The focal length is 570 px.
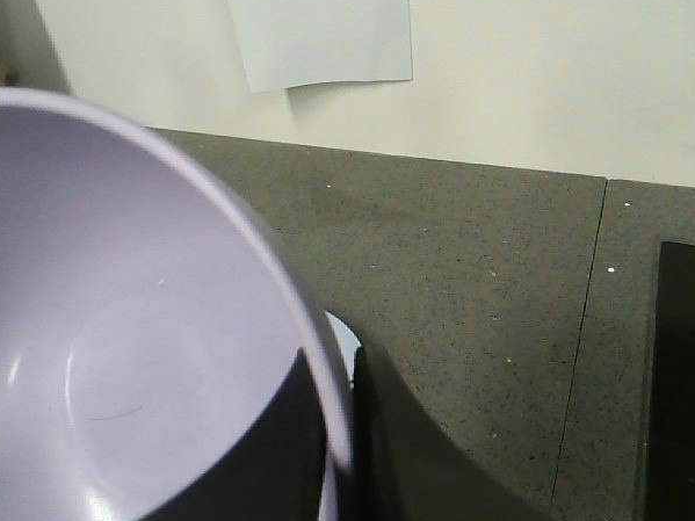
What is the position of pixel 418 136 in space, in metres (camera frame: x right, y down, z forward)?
(0.093, -0.165, 0.761)

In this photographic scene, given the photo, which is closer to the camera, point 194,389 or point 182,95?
point 194,389

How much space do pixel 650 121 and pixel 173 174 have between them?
0.635 metres

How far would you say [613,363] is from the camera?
509 millimetres

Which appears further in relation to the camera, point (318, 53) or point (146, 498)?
point (318, 53)

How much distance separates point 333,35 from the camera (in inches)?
26.64

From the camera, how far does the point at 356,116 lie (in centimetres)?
77.9

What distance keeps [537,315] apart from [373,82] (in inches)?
14.26

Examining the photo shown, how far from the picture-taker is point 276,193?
30.30 inches

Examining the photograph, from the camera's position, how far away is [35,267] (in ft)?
0.504

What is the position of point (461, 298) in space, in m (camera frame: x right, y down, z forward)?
(0.115, 0.039, 0.587)

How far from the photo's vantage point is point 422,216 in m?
0.691

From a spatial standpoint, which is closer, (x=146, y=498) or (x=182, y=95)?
(x=146, y=498)

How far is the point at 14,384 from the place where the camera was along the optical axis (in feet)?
0.529

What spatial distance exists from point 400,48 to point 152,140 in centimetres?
62.4

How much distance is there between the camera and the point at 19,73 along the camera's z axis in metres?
1.005

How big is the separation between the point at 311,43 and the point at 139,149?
610mm

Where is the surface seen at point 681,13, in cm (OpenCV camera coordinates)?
(31.9, -23.6, 54.8)

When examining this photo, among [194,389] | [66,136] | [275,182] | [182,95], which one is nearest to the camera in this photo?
[66,136]

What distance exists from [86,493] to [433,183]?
24.60 inches

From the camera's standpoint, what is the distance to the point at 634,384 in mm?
491

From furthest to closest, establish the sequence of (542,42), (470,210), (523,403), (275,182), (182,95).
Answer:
(182,95)
(275,182)
(470,210)
(542,42)
(523,403)

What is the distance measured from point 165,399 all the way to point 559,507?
0.368m
